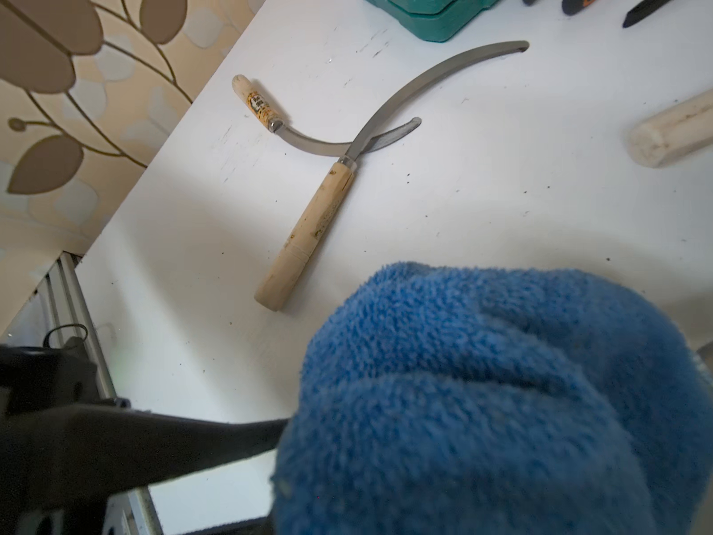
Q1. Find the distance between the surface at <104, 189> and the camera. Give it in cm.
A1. 50.4

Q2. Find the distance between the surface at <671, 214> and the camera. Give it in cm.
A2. 16.5

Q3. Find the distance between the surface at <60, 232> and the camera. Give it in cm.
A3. 48.7

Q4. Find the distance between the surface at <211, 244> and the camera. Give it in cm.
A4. 32.3

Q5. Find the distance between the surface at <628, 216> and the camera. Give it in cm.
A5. 17.2

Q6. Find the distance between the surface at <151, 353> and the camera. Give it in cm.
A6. 30.0

